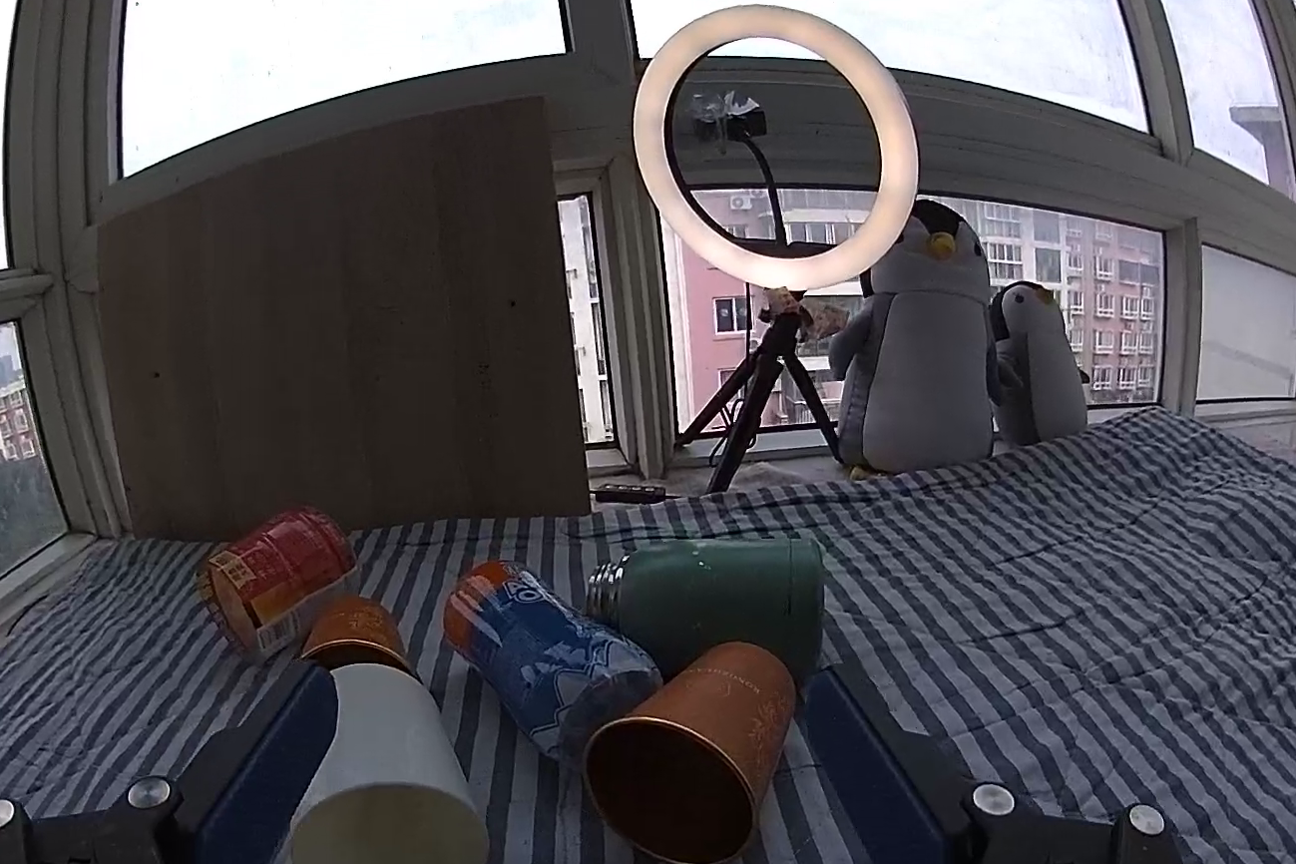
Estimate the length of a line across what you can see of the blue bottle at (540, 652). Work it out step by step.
True size ≈ 5.5 cm
Opposite edges: (498, 697), (578, 612)
Size in the image = √((578 - 498)² + (697 - 612)²) = 117 px
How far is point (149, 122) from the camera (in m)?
0.535
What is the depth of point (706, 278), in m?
0.625
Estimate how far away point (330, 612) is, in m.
0.330
